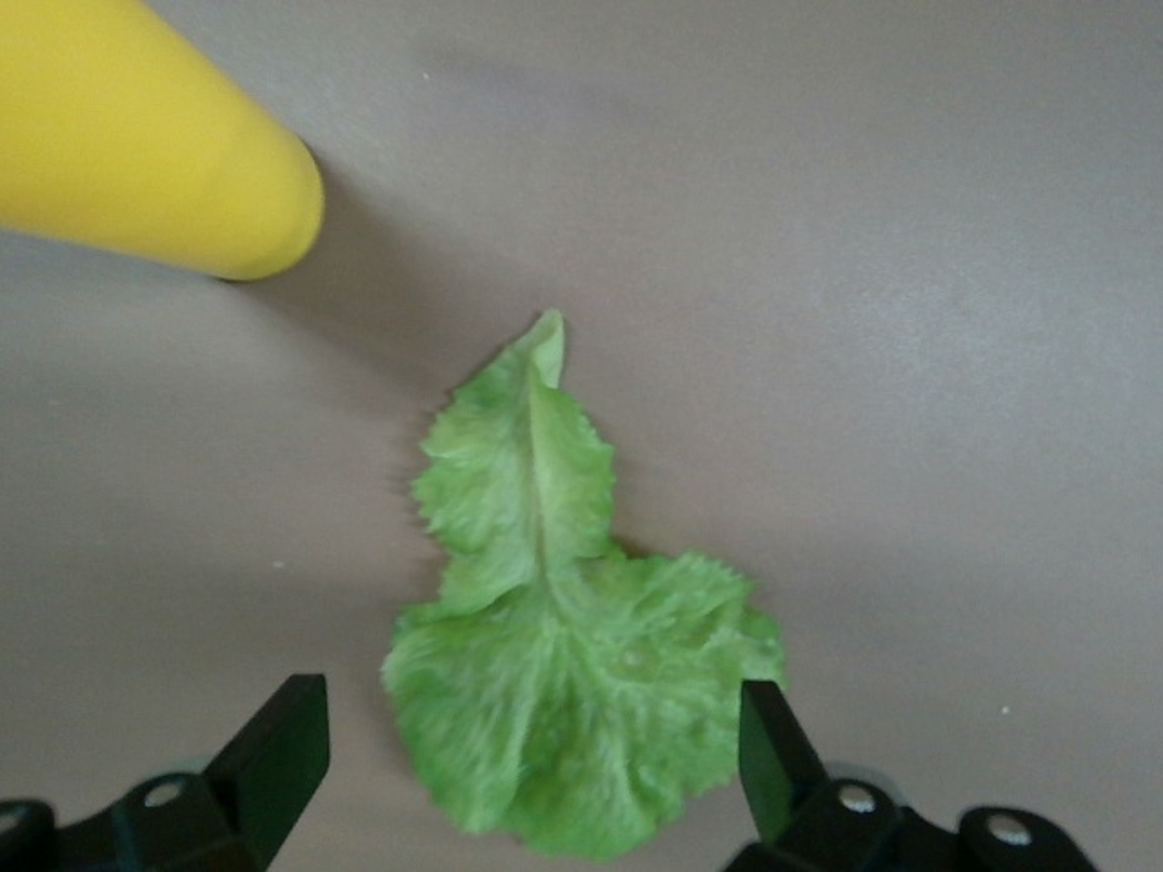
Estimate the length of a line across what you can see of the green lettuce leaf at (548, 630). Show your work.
Actual size ≈ 13.8 cm
Endpoints: (430, 464), (677, 812)
Apparent size = sqrt((677 - 430)^2 + (812 - 464)^2) = 427 px
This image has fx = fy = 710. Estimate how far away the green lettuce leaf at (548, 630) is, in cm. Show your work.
Distance = focal length * actual size / apparent size = 710 * 13.8 / 427 = 22.9 cm
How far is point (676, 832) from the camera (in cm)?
23.7
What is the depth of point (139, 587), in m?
0.214
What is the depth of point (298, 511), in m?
0.214
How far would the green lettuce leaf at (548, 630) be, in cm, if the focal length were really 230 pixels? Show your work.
Distance = focal length * actual size / apparent size = 230 * 13.8 / 427 = 7.4 cm
